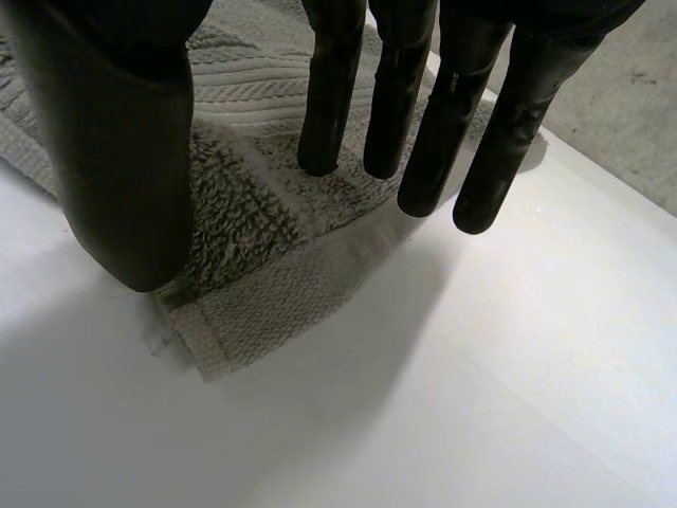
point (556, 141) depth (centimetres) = 56
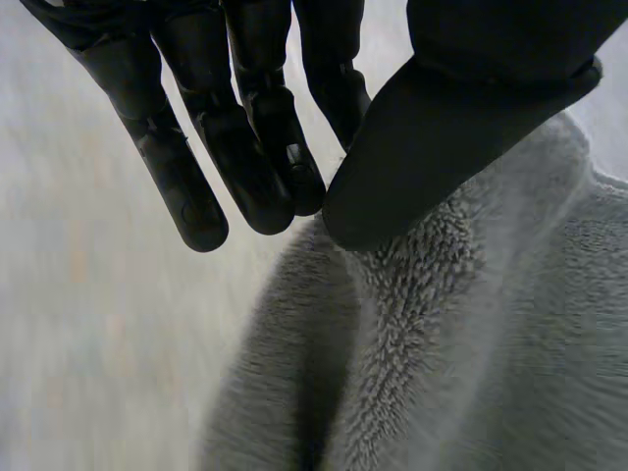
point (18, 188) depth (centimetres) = 60
